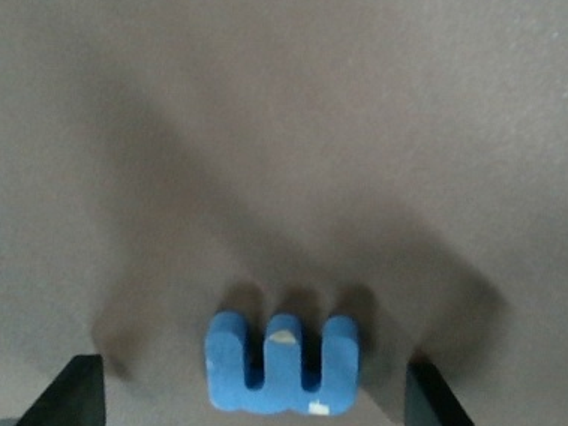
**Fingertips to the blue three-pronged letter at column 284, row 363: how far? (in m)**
approx. 0.038 metres

